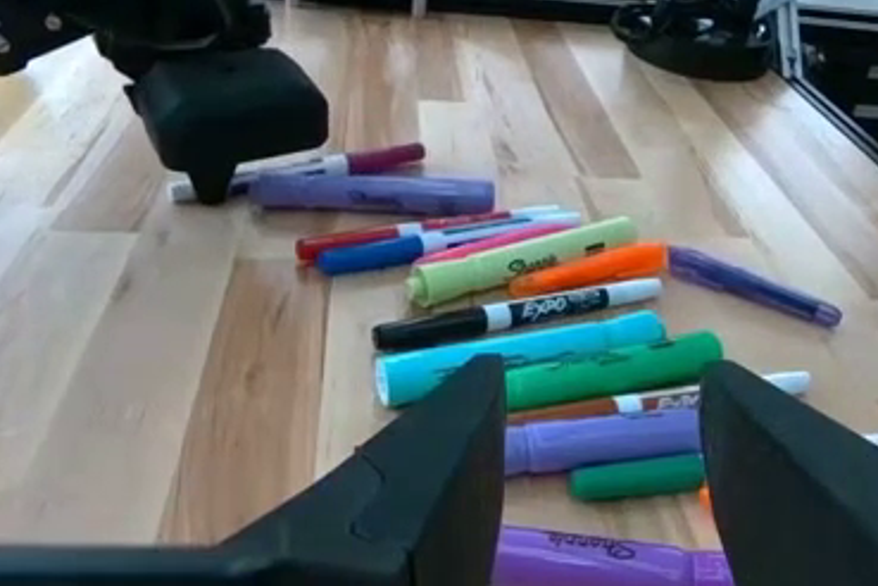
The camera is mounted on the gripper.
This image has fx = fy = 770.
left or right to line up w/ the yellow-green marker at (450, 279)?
Left.
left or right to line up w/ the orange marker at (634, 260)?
Right.
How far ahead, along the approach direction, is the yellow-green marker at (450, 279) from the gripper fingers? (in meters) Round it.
0.23 m.
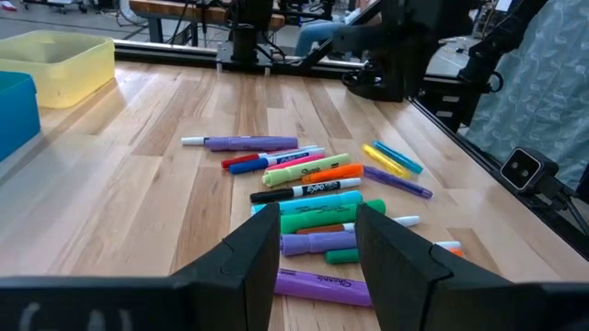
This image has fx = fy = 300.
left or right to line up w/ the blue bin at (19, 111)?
Left.
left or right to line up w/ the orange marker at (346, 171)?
Right.
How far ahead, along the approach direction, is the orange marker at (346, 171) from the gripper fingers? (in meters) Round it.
0.26 m.
